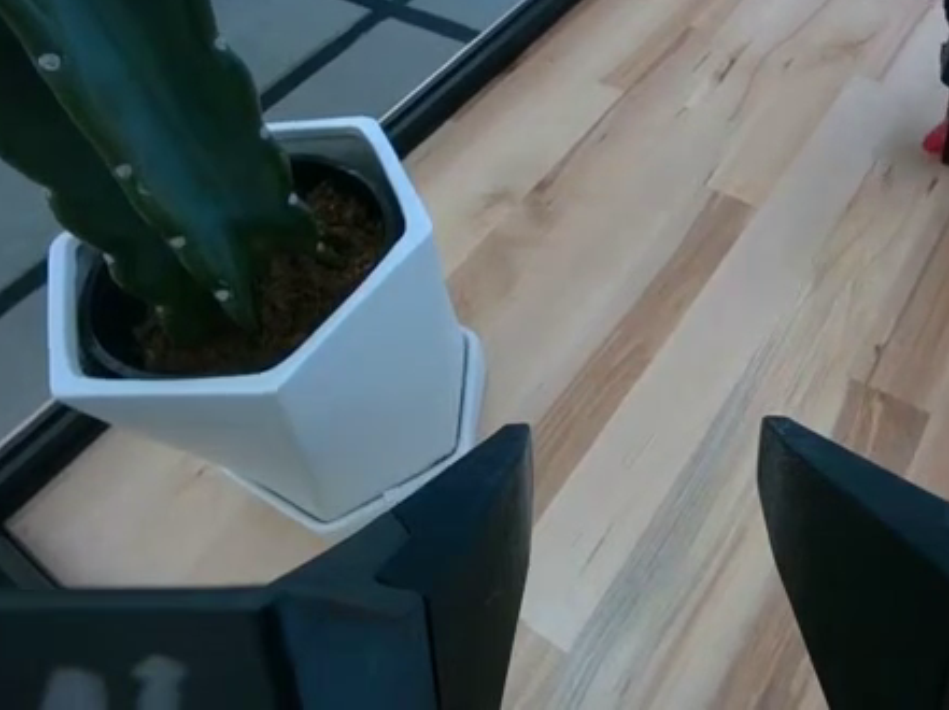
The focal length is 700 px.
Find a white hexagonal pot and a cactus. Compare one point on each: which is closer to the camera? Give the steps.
White hexagonal pot: at (334, 429), depth: about 24.6 cm
Cactus: at (100, 1), depth: about 16.1 cm
Depths: 16.1 < 24.6
Closer to the camera: cactus
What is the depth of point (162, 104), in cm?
18.4
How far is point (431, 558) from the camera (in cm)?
6.4
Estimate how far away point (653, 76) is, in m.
0.51
